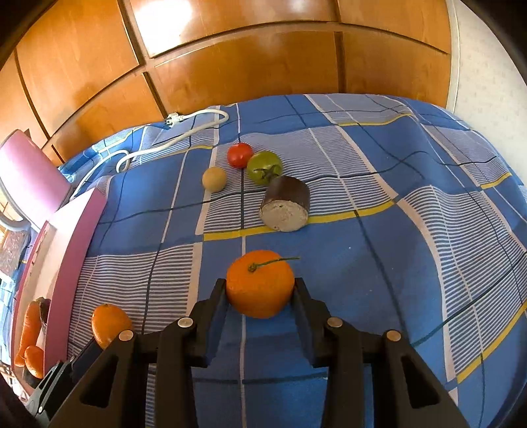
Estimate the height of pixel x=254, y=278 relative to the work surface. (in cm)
around 2.8 cm
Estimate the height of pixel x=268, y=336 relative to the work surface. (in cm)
around 0.0 cm
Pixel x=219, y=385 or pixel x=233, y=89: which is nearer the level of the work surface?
pixel x=219, y=385
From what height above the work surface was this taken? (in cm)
around 12.1 cm
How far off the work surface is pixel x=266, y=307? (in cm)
around 1.7 cm
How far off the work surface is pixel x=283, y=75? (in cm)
around 6.0 cm
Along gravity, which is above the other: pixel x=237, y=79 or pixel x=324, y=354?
pixel x=237, y=79
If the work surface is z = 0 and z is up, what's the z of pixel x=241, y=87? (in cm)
around 4.9 cm
